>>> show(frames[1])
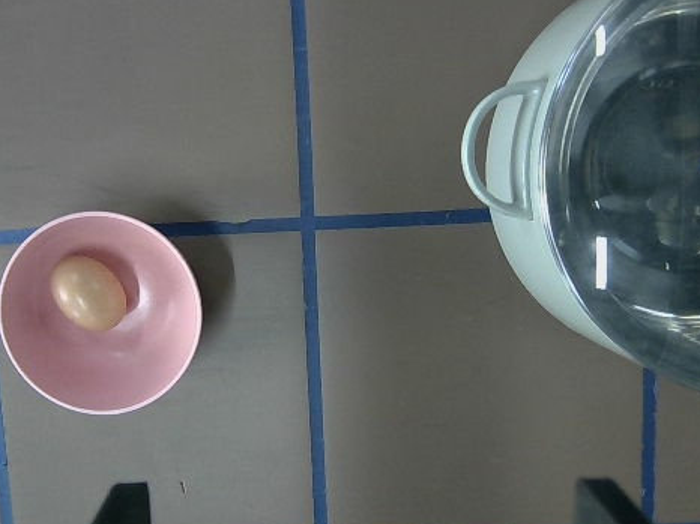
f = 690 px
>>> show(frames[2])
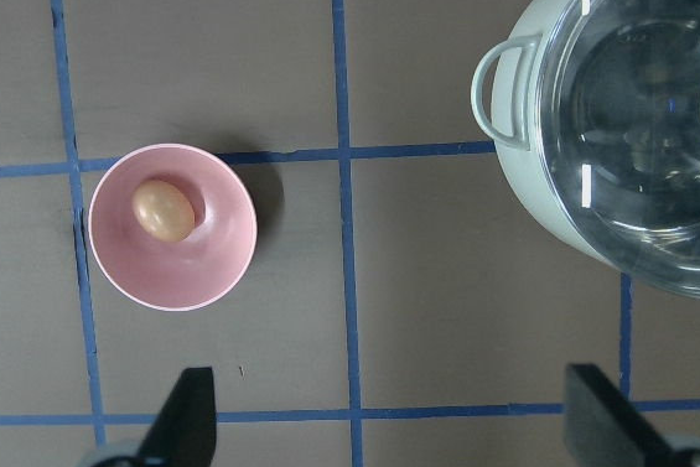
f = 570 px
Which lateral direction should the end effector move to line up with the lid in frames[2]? right
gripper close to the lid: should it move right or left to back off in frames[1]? left
